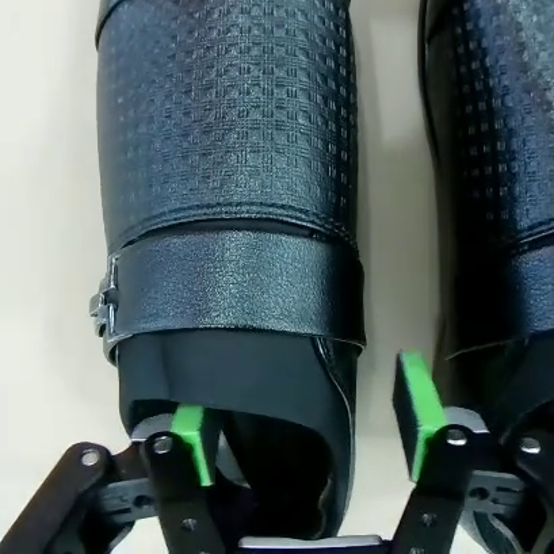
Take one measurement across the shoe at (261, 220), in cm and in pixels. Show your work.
Actual size ≈ 6.7 cm
Edges: (104, 220), (355, 220)
Apparent size = 355 - 104 = 251 px
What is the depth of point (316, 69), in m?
0.123
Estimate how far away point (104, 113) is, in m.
0.132
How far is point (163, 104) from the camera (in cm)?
11.9
